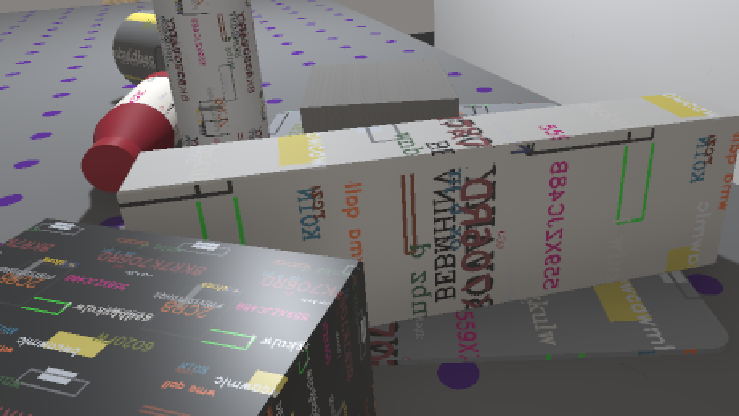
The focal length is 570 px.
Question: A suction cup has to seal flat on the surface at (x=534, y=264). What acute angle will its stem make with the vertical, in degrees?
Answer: About 90°

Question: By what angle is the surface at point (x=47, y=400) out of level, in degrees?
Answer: About 0°

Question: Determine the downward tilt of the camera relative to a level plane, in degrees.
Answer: About 28°

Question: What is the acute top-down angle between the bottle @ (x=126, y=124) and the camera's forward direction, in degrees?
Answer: About 2°

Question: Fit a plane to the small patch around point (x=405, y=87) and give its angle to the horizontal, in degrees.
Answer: About 0°

